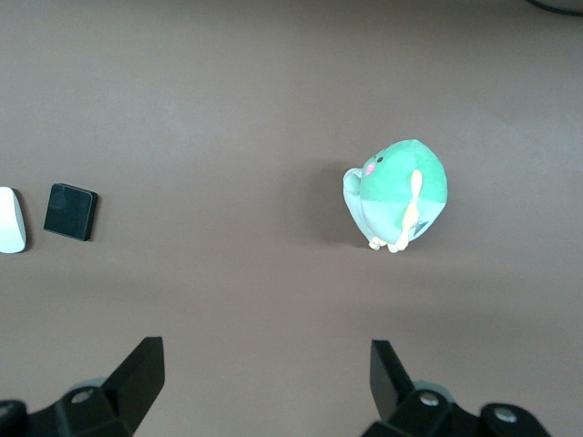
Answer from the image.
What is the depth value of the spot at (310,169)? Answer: Approx. 57.8 cm
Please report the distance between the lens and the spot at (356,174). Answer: Approx. 50.4 cm
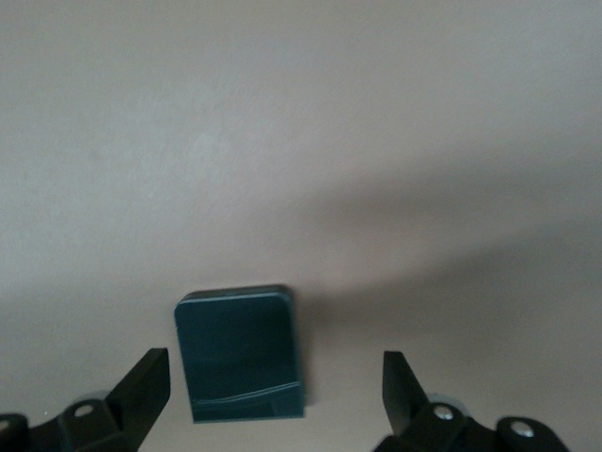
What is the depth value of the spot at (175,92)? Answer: Approx. 21.8 cm
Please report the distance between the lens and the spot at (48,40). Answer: Approx. 21.9 cm
